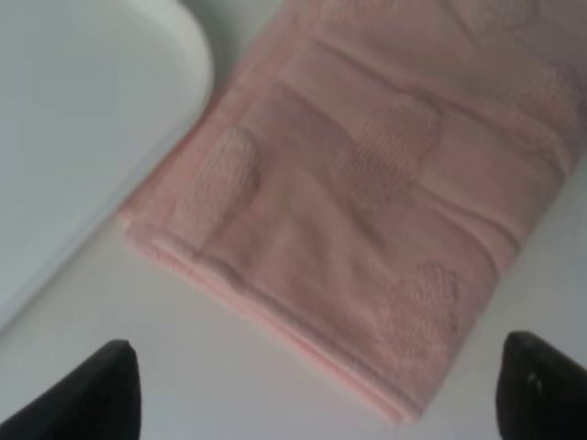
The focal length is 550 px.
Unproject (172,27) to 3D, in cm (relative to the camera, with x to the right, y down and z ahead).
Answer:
(-4.7, -7.4, 21.0)

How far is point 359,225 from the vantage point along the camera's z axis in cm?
19.4

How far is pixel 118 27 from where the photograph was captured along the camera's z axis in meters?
0.212

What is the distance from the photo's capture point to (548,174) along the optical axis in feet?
0.657

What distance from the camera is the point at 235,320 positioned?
200 millimetres

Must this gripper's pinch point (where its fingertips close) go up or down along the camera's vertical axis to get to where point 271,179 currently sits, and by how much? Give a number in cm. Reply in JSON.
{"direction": "up", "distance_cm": 4.6}

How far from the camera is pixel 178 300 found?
19.9cm

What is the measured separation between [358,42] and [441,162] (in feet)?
0.177

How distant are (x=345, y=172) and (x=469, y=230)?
4.8 centimetres

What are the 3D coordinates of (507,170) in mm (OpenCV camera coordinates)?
(74, -19, 198)

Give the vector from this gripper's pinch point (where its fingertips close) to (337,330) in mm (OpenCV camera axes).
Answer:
(10, 6, 63)

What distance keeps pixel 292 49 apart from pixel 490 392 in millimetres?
146

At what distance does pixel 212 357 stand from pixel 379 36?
0.132 m

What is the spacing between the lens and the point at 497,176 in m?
0.198

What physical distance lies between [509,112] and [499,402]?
0.115 m

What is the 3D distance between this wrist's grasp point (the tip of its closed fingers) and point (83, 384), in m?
0.048

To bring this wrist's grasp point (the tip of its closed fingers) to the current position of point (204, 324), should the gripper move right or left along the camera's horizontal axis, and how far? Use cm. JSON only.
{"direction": "left", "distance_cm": 3.7}

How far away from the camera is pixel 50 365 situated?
0.628 ft

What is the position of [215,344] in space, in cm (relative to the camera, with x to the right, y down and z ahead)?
(-2.9, 4.3, 19.8)

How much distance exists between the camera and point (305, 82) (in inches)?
8.03

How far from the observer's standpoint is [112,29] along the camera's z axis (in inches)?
8.35

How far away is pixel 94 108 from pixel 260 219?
0.076m
